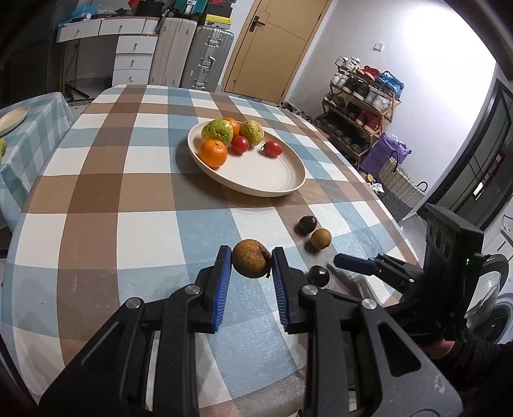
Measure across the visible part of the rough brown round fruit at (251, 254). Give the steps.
True span ~ 2.6 cm
Edges: (251, 239), (251, 278)
Apparent span = 278 - 239 = 39 px
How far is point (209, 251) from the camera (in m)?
0.216
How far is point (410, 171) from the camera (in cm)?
151.5
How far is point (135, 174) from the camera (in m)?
0.249
